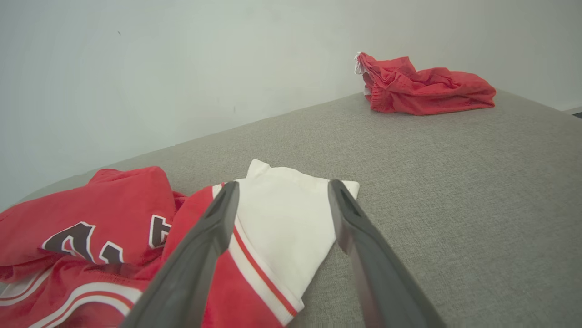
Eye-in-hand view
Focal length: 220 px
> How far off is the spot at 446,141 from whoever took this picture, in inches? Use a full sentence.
From the viewpoint of this photo, the spot at 446,141 is 9.4 in away.
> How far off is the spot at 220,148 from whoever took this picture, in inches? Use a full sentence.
From the viewpoint of this photo, the spot at 220,148 is 14.5 in away.
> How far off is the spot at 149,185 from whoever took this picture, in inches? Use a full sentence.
From the viewpoint of this photo, the spot at 149,185 is 8.0 in away.
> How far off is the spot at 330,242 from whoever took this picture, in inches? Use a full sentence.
From the viewpoint of this photo, the spot at 330,242 is 6.8 in away.
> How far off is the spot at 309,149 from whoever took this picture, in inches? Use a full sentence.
From the viewpoint of this photo, the spot at 309,149 is 11.5 in away.
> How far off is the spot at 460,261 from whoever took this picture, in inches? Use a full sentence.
From the viewpoint of this photo, the spot at 460,261 is 5.7 in away.
